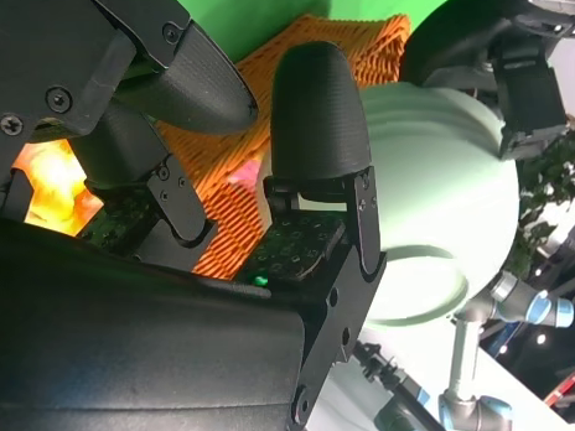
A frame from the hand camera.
Looking at this photo, would you say the surface at column 440, row 152 is nearer to the camera than the surface at column 371, row 409? Answer yes or no.
Yes
Looking at this photo, would you say the surface at column 488, row 305 is nearer to the camera than the surface at column 355, row 429? Answer yes or no.
Yes
Looking at this photo, would you say the surface at column 539, row 305 is nearer to the camera than the surface at column 481, row 265? Answer yes or no.
No
Camera distance of the surface at column 568, row 302 (centimetres)?
117.4 cm
How far off is the surface at column 371, row 409 from the surface at column 488, row 305 (centimetres)?
49.7 cm
